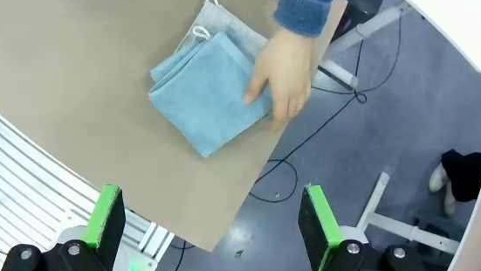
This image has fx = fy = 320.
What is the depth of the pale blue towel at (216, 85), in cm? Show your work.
Real size ≈ 17.3 cm
Edges: (170, 120), (252, 59)
Size in pixels = √((252 - 170)² + (120 - 59)²) = 102 px
Depth = focal length × real size / size in pixels = 320 × 17.3 / 102 = 54.3 cm
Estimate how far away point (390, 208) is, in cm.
151.9
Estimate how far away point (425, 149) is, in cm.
157.9
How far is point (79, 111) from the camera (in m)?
0.548
